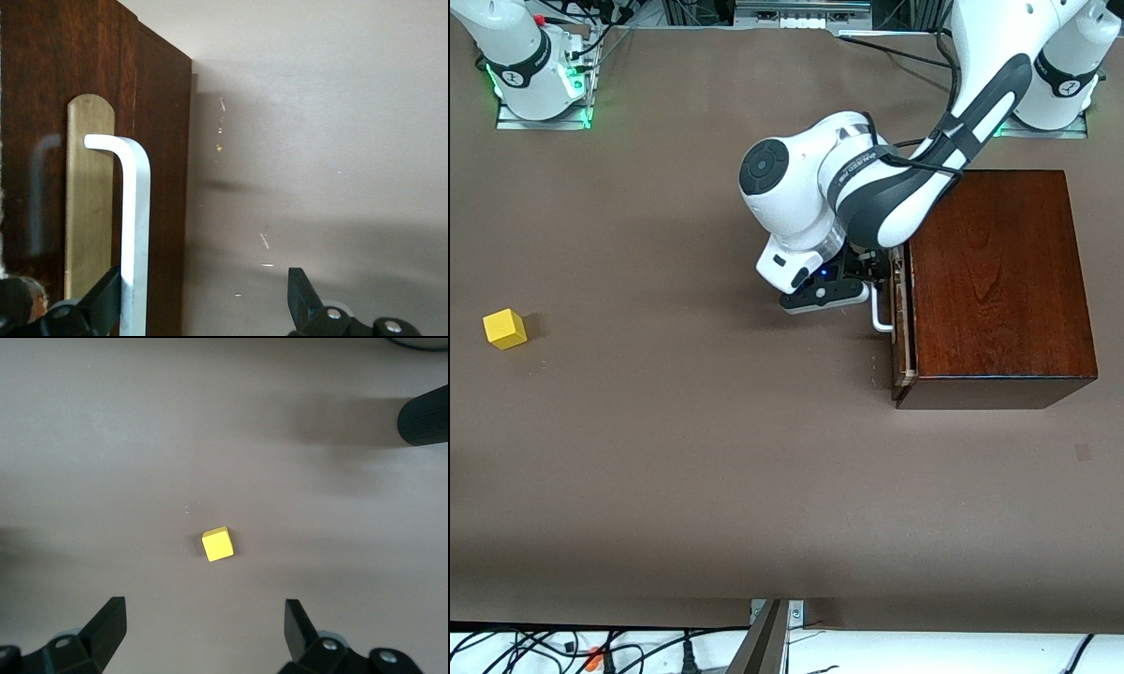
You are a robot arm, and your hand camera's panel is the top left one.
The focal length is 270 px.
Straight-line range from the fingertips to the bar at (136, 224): 6 centimetres.
